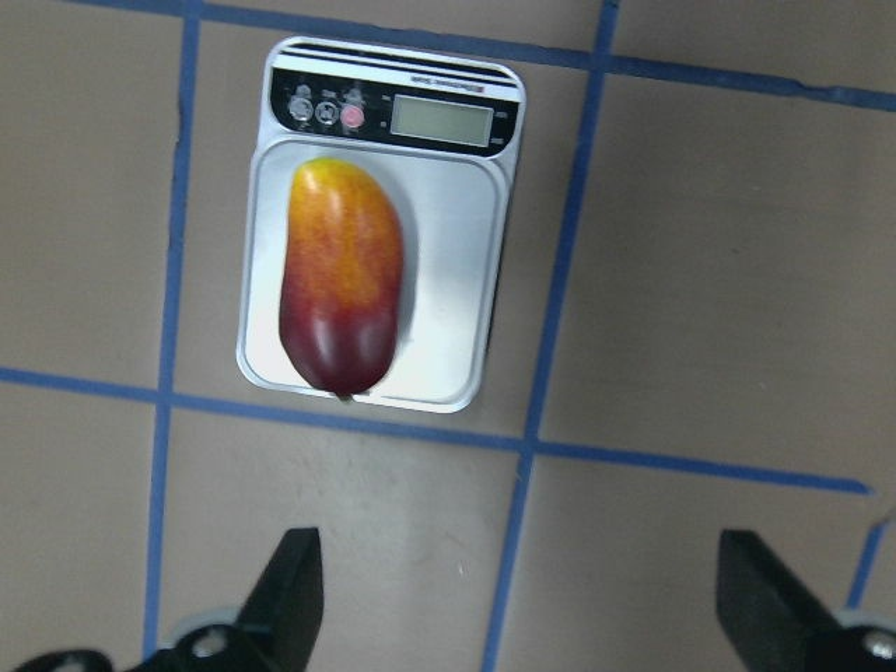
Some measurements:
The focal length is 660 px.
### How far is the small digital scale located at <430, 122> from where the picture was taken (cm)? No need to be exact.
36 cm

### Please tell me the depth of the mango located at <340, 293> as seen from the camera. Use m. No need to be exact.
0.34 m

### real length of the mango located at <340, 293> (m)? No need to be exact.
0.12 m

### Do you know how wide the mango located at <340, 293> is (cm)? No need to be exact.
6 cm

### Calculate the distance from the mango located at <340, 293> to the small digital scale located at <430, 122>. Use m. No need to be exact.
0.11 m

